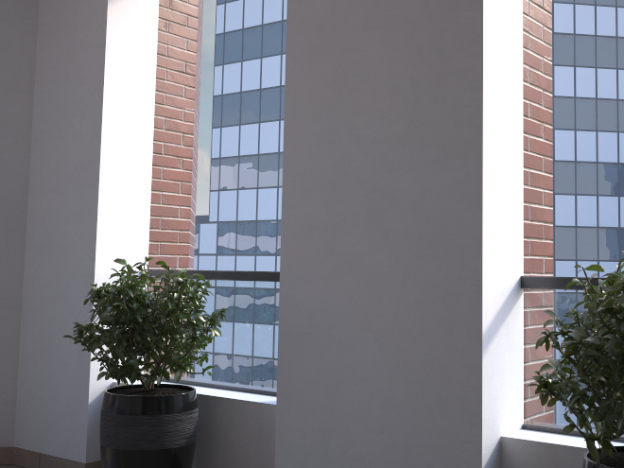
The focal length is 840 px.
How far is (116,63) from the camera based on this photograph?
183 inches

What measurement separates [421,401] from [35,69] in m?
3.15

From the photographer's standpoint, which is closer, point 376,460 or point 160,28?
point 376,460

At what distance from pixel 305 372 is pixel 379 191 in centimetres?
84

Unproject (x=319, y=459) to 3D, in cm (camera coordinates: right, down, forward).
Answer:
(3, 93, 353)

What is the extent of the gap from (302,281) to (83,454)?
1717 mm

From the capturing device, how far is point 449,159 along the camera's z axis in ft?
10.5

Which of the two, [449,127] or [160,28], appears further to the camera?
[160,28]

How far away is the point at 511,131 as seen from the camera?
3298mm

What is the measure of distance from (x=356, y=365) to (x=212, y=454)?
1097 mm

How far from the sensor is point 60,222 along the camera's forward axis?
476cm

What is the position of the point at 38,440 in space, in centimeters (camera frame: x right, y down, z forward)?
(-149, 112, 478)

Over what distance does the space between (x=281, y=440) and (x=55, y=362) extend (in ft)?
5.42

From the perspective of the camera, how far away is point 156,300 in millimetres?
3883

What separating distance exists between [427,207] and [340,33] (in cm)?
88

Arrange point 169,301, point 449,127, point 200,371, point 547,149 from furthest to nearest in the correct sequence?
point 200,371
point 169,301
point 547,149
point 449,127

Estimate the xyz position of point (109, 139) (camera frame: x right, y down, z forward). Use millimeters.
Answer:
(-1094, -515, 4614)

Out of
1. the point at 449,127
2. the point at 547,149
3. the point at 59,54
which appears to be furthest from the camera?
the point at 59,54

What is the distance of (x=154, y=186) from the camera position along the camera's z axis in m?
4.86

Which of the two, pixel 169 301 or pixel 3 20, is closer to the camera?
pixel 169 301

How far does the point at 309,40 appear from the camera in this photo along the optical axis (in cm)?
367

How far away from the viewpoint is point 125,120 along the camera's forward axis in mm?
4696

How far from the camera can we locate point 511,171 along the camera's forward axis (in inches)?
130
